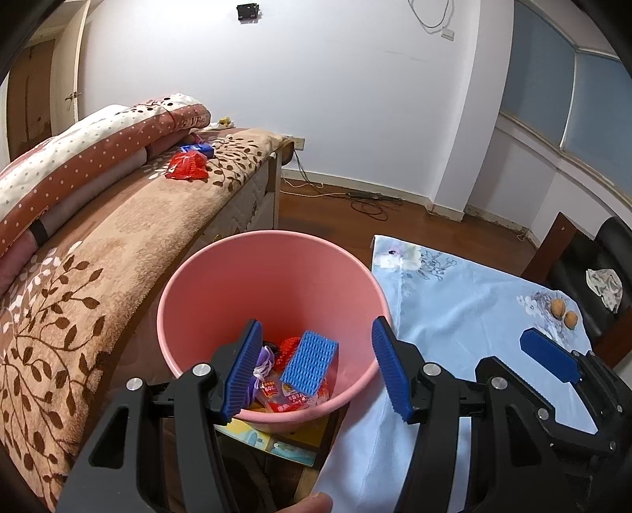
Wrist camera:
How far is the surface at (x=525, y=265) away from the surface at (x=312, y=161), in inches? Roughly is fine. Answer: 73
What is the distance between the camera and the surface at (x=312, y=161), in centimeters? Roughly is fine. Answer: 163
